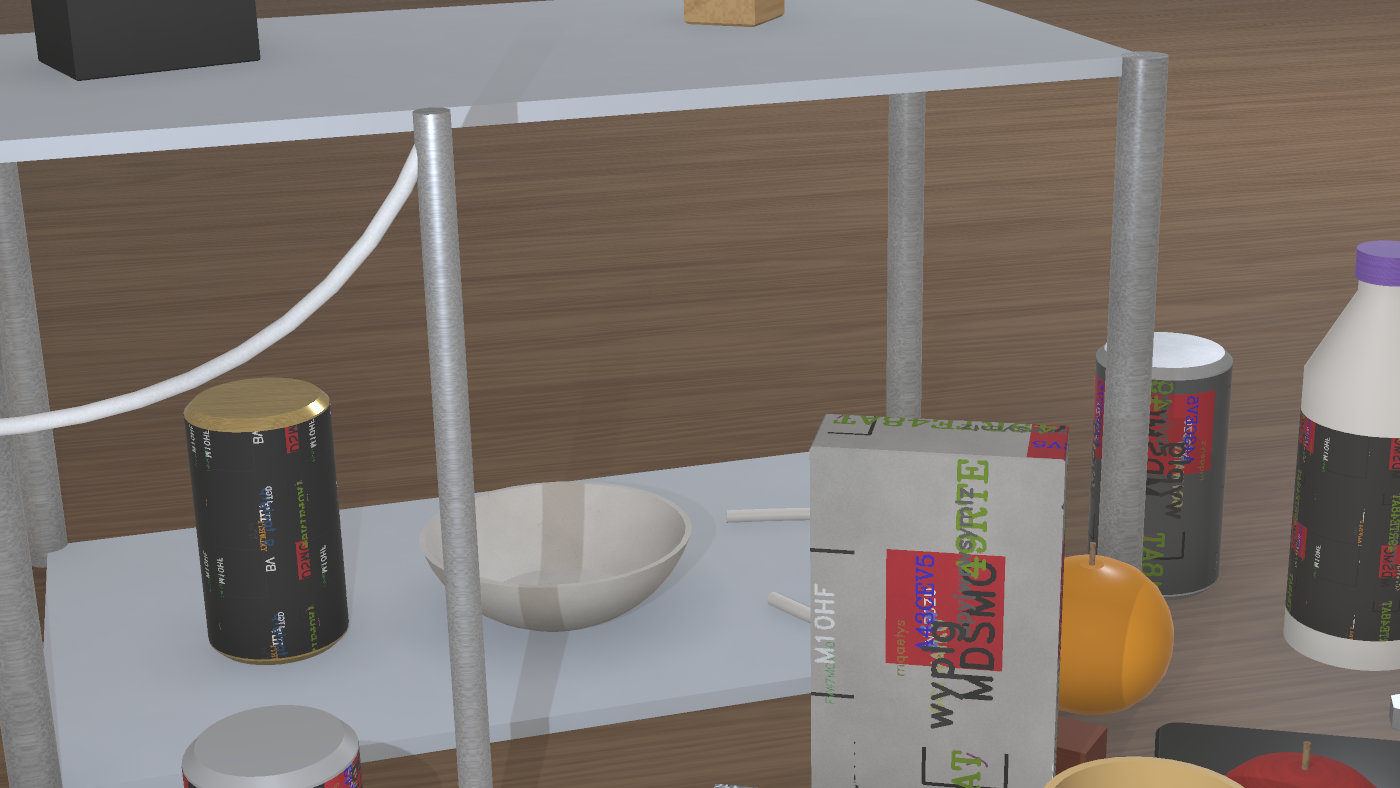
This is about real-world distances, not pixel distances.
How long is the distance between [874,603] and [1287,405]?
23.39 inches

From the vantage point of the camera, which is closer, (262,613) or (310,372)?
(262,613)

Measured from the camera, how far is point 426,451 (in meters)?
1.238

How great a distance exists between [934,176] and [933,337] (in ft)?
1.648

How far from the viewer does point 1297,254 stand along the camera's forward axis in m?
1.618

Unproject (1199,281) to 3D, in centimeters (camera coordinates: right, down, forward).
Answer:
(38.0, -8.6, 155.1)

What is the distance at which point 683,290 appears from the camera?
1.559m

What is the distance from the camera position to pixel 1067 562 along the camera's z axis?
35.32 inches

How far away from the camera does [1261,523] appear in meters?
1.104

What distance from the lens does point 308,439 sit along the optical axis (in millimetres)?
922

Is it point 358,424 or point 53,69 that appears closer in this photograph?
point 53,69

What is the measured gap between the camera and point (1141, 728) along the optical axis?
35.05 inches

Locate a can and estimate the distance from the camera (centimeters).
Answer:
(267, 519), 92.2 centimeters

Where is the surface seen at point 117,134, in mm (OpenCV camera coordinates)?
(-220, -98, 768)

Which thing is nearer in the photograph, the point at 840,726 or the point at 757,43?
the point at 840,726

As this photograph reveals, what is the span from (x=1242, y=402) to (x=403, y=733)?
0.638 meters

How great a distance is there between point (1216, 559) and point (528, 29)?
429mm

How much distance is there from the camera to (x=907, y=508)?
2.496ft
